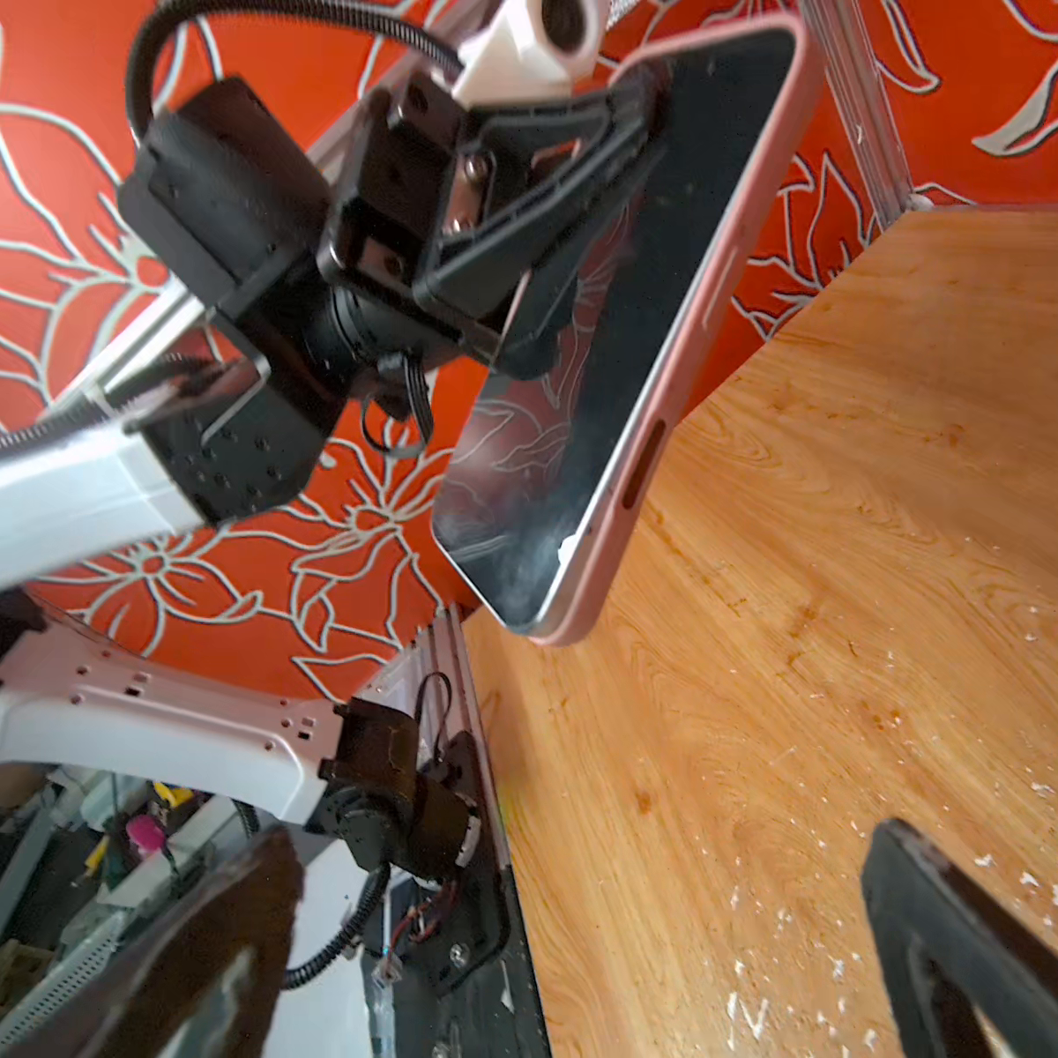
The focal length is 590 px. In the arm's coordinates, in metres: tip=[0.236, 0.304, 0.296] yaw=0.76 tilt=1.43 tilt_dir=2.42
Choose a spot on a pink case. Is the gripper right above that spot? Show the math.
Pink case: at (584, 589)
Where the gripper would land: below the picture
Error right in the picture: about -0.002 m
Error up in the picture: about 0.061 m
Picture right, in the arm's axes = (cos(yaw), sin(yaw)) = (cos(0.76), sin(0.76)) = (0.725, 0.689)
Picture up, in the arm's axes = (-sin(yaw), cos(yaw)) = (-0.689, 0.725)
Move = error right * picture right + error up * picture up = -0.002 * (0.725, 0.689) + 0.061 * (-0.689, 0.725) = (-0.043, 0.043) m
Goal = tip + move = (0.236, 0.304) + (-0.043, 0.043) = (0.193, 0.347) m
Distance to move = sqrt((-0.043)^2 + 0.043^2) = 0.061 m
Lined up (within 0.02 m)? 0.061 >= 0.02, so no
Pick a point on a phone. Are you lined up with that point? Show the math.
Phone: at (561, 443)
Where the gripper would land: below the picture
Error right in the picture: about 0.005 m
Error up in the picture: about 0.091 m
Picture right, in the arm's axes = (cos(yaw), sin(yaw)) = (cos(0.76), sin(0.76)) = (0.725, 0.689)
Picture up, in the arm's axes = (-sin(yaw), cos(yaw)) = (-0.689, 0.725)
Move = error right * picture right + error up * picture up = 0.005 * (0.725, 0.689) + 0.091 * (-0.689, 0.725) = (-0.059, 0.069) m
Goal = tip + move = (0.236, 0.304) + (-0.059, 0.069) = (0.177, 0.373) m
Distance to move = sqrt((-0.059)^2 + 0.069^2) = 0.091 m
Lined up (within 0.02 m)? 0.091 >= 0.02, so no
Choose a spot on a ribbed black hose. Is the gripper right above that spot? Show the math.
Ribbed black hose: at (367, 905)
Where the gripper would land: below the picture
Error right in the picture: about -0.335 m
Error up in the picture: about 0.142 m
Picture right, in the arm's axes = (cos(yaw), sin(yaw)) = (cos(0.76), sin(0.76)) = (0.725, 0.689)
Picture up, in the arm's axes = (-sin(yaw), cos(yaw)) = (-0.689, 0.725)
Move = error right * picture right + error up * picture up = -0.335 * (0.725, 0.689) + 0.142 * (-0.689, 0.725) = (-0.341, -0.128) m
Goal = tip + move = (0.236, 0.304) + (-0.341, -0.128) = (-0.105, 0.176) m
Distance to move = sqrt((-0.341)^2 + (-0.128)^2) = 0.364 m
Lined up (within 0.02 m)? 0.364 >= 0.02, so no
